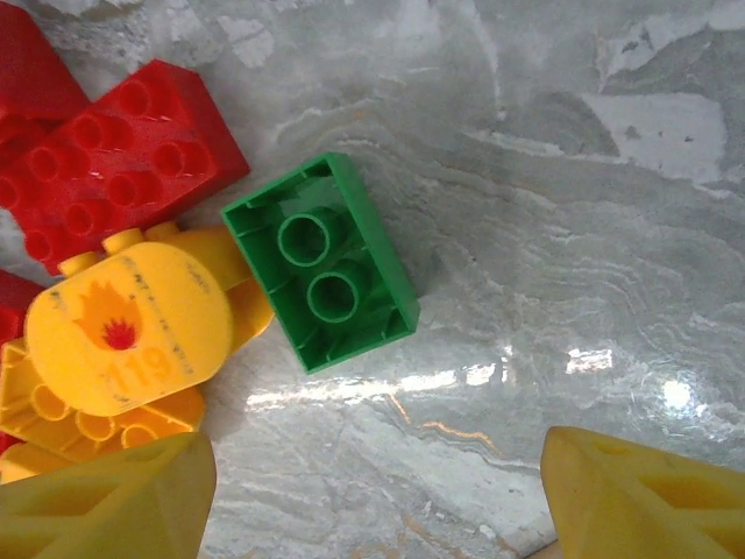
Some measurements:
**Question:** Would a gripper entering from the right border of the photo reach the small red plastic brick at x=151, y=150 sooner than one entering from the left border?
**Answer:** no

**Question:** After turning the image 90 degrees clockwise, is the green brick at x=309, y=233 above or below the small red plastic brick at x=151, y=150?
**Answer:** below

